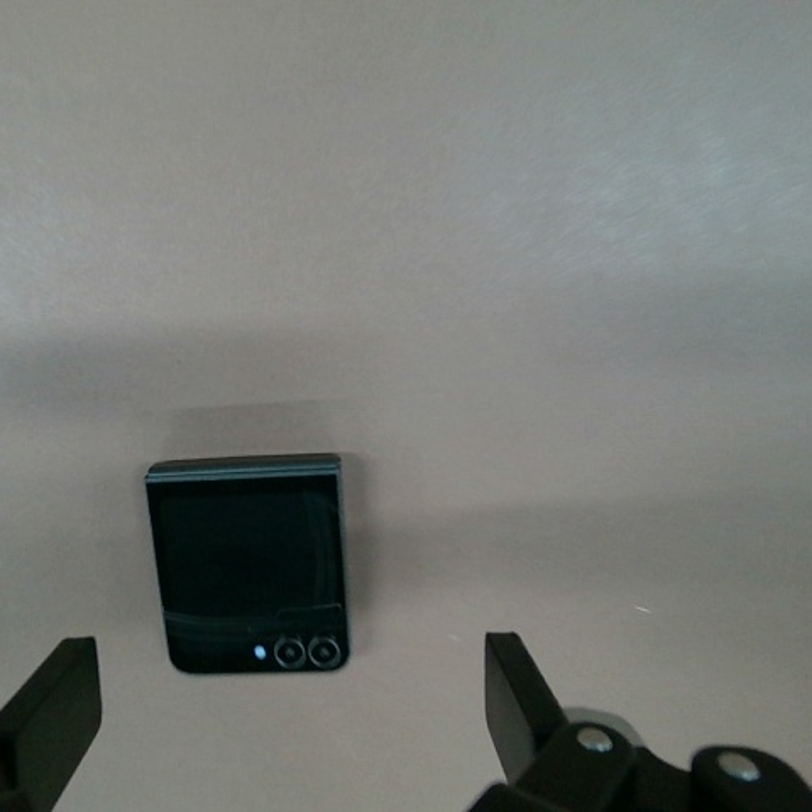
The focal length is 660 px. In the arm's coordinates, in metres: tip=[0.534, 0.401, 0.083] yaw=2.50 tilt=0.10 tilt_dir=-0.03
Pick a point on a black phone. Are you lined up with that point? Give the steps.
Black phone: pixel (247, 528)
Going straight down, the gripper lands at: (319, 543)
Offset right in the image ≈ -0.026 m
Offset up in the image ≈ 0.006 m
Image right, in the arm's axes = (cos(yaw), sin(yaw)) = (cos(2.50), sin(2.50)) = (-0.801, 0.598)
Image up, in the arm's axes = (-sin(yaw), cos(yaw)) = (-0.598, -0.801)
Move = offset right × image right + offset up × image up = -0.026 × (-0.801, 0.598) + 0.006 × (-0.598, -0.801) = (0.017, -0.020) m
New position = tip + move = (0.534, 0.401) + (0.017, -0.020) = (0.551, 0.381) m
Distance to move = √(0.017² + (-0.020)²) = 0.026 m
Lined up (within 0.02 m)? 0.026 ≥ 0.02, so no
